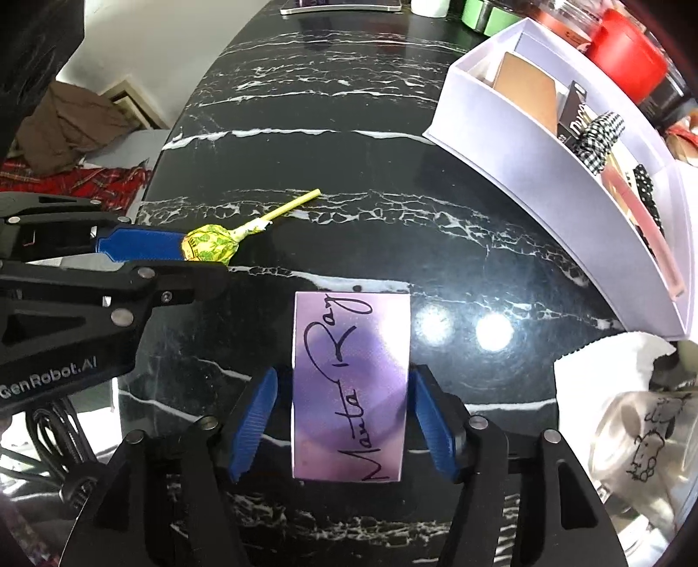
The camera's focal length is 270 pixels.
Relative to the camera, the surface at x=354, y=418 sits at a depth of 10.4cm.
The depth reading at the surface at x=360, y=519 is 11.2cm.
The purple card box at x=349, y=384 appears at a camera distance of 10.6cm.
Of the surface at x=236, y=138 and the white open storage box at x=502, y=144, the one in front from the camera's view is the white open storage box at x=502, y=144.
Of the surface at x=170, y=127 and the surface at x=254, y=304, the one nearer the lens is the surface at x=254, y=304.
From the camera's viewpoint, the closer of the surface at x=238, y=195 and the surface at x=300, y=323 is the surface at x=300, y=323.
